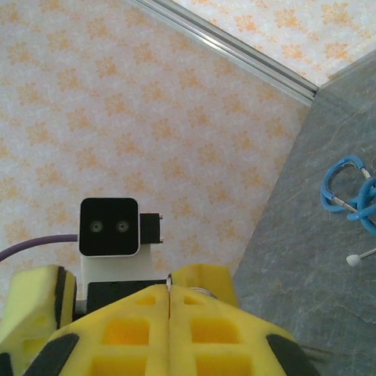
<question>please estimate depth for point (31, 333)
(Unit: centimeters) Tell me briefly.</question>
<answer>The depth of point (31, 333) is 11.3cm.</answer>
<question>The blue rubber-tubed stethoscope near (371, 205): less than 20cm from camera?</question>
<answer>no</answer>
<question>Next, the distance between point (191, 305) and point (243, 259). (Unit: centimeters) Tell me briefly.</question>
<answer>The straight-line distance between point (191, 305) and point (243, 259) is 60.6cm.</answer>
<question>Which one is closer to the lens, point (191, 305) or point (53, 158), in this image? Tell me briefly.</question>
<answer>Between point (191, 305) and point (53, 158), the one closer to the camera is point (191, 305).</answer>
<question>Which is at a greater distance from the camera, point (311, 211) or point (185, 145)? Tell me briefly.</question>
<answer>Seen from the camera, of point (311, 211) and point (185, 145) the further one is point (185, 145).</answer>
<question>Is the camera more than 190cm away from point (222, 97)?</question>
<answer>no</answer>
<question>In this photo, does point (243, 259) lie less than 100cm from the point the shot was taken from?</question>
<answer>yes</answer>
